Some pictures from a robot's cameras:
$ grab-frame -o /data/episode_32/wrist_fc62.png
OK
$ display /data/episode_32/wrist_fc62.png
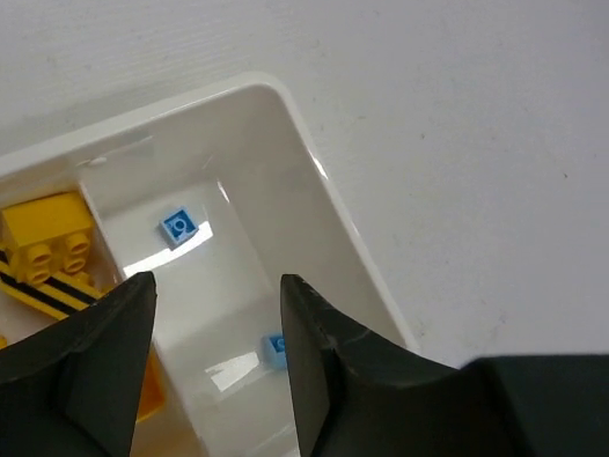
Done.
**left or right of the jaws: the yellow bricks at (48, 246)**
left

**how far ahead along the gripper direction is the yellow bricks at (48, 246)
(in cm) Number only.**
3.0

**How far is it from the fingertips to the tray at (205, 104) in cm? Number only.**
7.4

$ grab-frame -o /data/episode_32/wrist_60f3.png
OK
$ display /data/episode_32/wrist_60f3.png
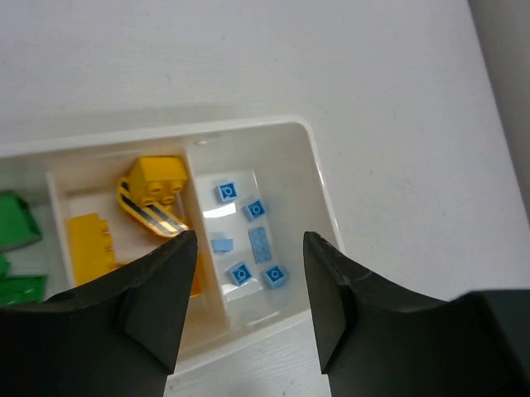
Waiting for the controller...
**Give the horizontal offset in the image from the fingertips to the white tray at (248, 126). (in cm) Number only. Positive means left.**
0.6

